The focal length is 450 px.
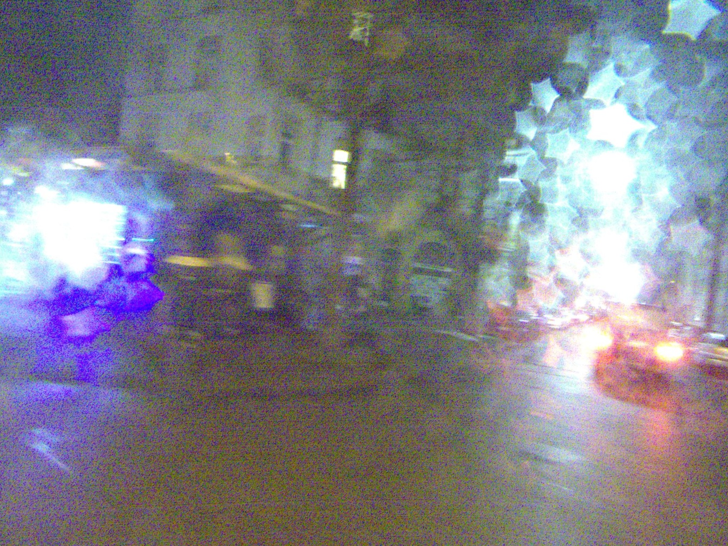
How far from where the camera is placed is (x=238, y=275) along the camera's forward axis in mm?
7850

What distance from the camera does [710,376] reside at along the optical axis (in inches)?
562

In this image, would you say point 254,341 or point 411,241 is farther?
point 411,241

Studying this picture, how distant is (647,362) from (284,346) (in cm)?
878

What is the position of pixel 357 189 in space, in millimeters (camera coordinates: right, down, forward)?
(-107, -1407, 7944)

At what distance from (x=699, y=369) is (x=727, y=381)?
10.7 feet

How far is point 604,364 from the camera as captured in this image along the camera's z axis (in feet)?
42.8

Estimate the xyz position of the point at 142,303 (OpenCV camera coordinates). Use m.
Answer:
(-3.75, 0.51, 7.88)

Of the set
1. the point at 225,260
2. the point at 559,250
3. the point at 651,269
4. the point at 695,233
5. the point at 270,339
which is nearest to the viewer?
the point at 270,339

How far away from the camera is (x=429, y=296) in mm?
25116

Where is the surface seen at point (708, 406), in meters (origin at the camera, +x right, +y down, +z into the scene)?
(7.11, 2.64, 8.76)

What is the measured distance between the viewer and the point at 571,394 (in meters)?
8.05

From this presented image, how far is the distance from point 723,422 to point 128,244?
1085 cm

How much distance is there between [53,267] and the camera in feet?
30.7

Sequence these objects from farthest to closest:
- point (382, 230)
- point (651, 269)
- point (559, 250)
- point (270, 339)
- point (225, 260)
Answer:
point (559, 250) > point (382, 230) > point (651, 269) > point (225, 260) > point (270, 339)

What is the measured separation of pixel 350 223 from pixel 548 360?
8.12m

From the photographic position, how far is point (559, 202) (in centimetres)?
1323

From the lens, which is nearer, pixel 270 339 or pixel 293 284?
pixel 270 339

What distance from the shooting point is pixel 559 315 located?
27.8 m

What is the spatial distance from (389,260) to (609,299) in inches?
543

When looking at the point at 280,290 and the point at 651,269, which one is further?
the point at 651,269

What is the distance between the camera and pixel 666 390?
10.1 meters

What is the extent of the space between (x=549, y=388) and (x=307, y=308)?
5533 millimetres
